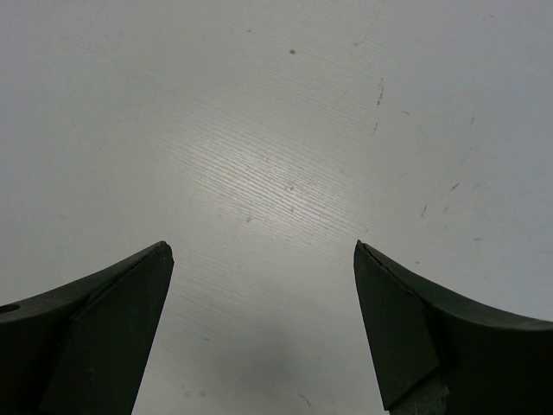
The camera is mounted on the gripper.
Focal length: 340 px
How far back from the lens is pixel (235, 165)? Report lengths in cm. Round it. It's about 37 cm away.
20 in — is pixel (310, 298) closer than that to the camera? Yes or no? Yes
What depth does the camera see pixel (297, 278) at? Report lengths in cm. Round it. Maybe 35 cm.
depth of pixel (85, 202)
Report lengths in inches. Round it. Estimated at 14 in.
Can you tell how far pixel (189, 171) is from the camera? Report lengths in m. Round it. About 0.37 m from the camera.
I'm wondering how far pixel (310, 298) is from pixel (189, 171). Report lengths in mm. That's roughly 187 mm.
